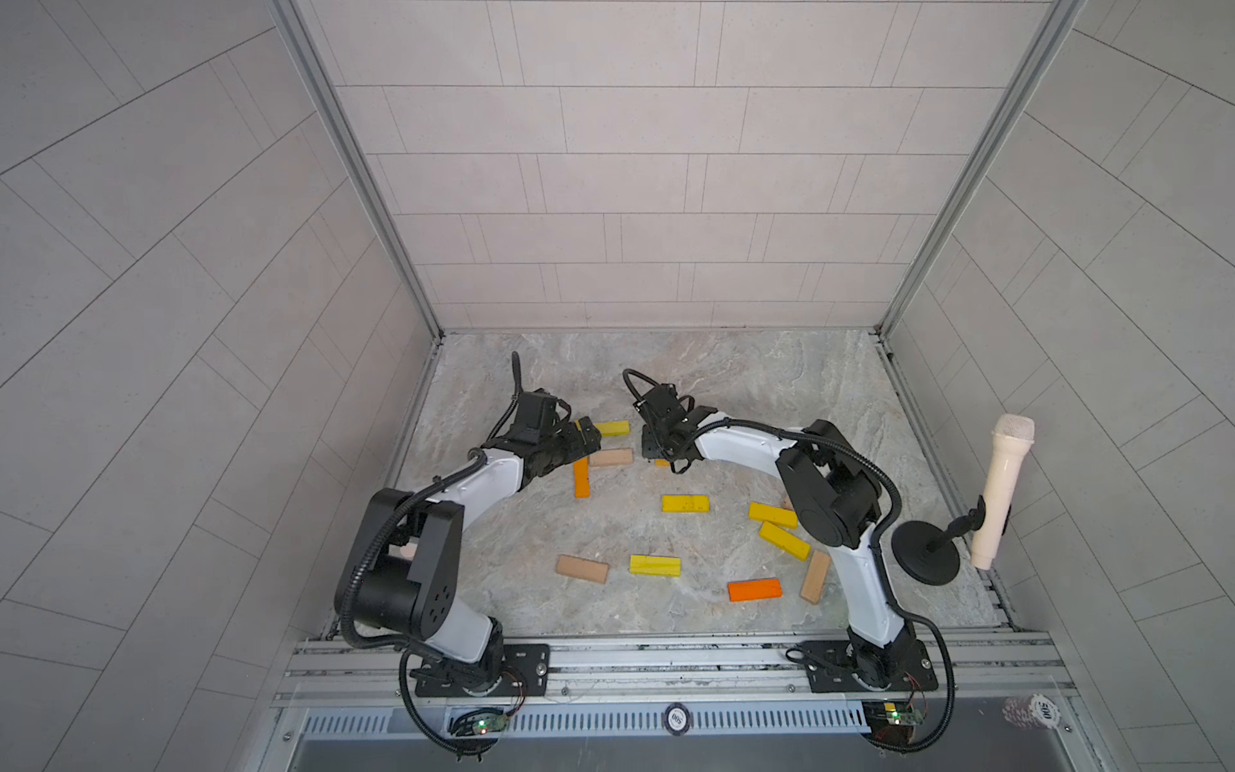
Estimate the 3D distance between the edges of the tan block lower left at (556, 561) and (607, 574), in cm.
9.4
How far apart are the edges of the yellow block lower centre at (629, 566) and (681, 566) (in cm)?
9.3
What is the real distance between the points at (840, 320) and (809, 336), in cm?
11.4
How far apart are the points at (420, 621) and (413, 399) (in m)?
0.807
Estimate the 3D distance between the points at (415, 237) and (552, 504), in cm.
65.2
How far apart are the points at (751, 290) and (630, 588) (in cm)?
74.0
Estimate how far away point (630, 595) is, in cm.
82.0
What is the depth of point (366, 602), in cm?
43.6
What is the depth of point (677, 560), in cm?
84.4
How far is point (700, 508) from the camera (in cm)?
91.5
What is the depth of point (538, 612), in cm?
80.3
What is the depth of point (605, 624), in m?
0.793
